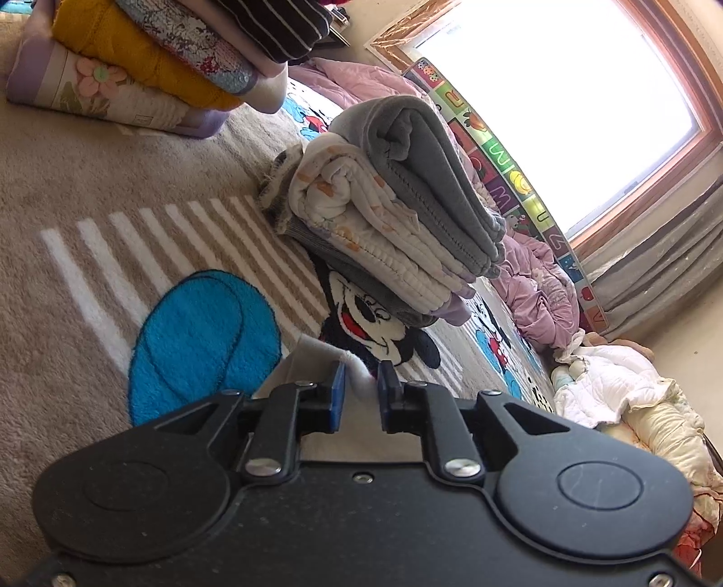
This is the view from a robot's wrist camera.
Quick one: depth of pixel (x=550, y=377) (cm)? About 118.5 centimeters from the camera.
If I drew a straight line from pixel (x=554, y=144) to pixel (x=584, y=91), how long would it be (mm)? Roughly 373 millimeters in a straight line.
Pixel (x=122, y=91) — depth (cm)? 15.9 centimeters, roughly.
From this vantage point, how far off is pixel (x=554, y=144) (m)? The camera is 1.396 meters from pixel (x=554, y=144).
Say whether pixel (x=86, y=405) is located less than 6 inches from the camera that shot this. yes
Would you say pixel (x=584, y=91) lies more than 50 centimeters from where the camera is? yes
